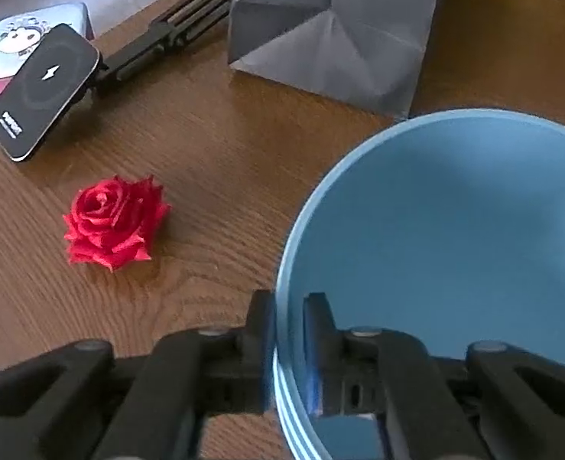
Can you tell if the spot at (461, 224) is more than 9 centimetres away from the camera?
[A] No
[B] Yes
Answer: [B] Yes
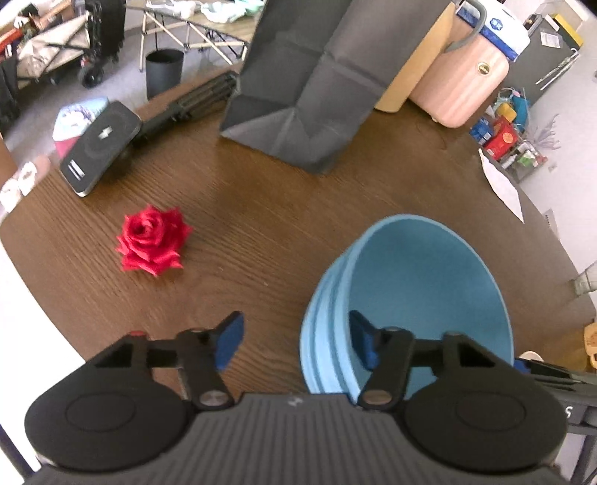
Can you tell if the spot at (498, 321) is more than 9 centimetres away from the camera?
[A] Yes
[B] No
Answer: [A] Yes
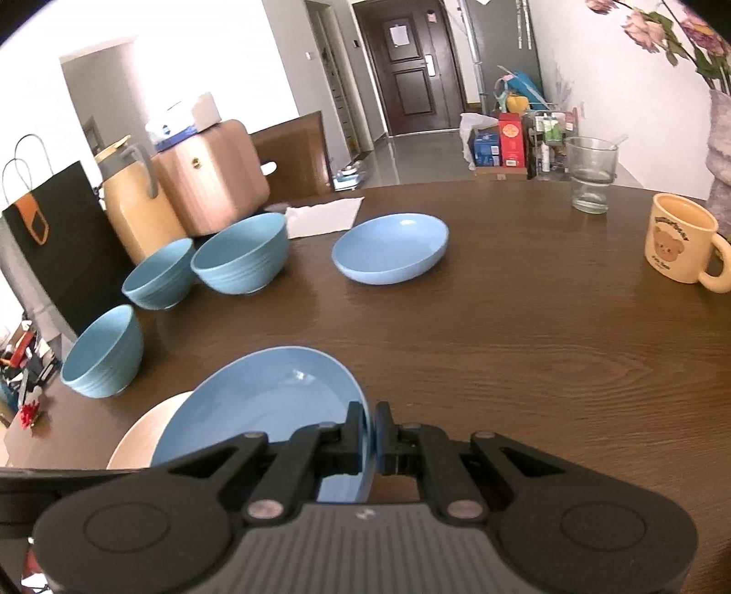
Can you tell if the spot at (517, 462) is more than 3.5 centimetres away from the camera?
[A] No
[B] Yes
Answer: [B] Yes
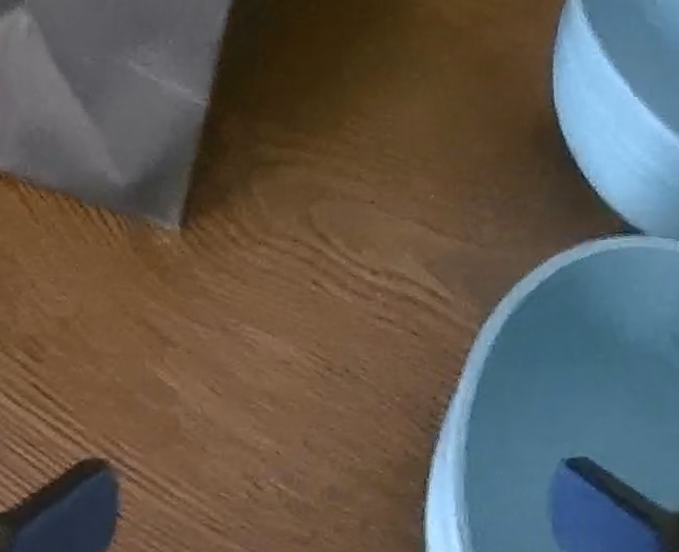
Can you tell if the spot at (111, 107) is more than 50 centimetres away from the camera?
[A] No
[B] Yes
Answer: [A] No
